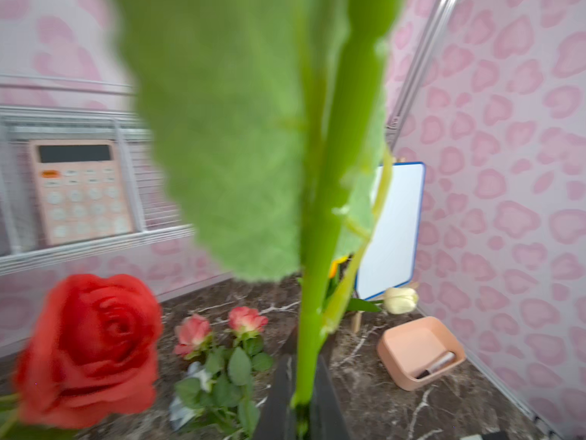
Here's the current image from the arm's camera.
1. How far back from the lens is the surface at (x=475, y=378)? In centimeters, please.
60.7 centimeters
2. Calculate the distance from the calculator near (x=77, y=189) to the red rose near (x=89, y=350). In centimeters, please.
26.7 centimeters
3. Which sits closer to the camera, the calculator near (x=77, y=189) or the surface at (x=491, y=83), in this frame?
The calculator near (x=77, y=189)
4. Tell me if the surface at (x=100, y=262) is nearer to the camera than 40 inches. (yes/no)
Yes
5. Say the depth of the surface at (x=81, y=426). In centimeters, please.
12.5 centimeters
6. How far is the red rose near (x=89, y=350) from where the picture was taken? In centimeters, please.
13.6 centimeters
